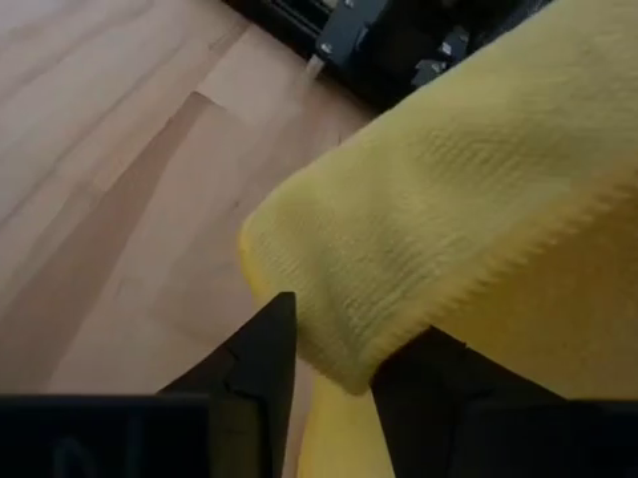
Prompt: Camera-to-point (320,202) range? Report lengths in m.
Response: Maybe 0.103 m.

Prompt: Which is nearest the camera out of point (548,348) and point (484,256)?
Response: Point (484,256) is nearer the lens.

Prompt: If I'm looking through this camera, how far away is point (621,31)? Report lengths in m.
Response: 0.078 m, roughly.

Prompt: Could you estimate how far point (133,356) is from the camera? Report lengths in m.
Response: About 0.170 m from the camera.

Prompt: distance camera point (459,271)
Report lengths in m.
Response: 0.081 m from the camera.

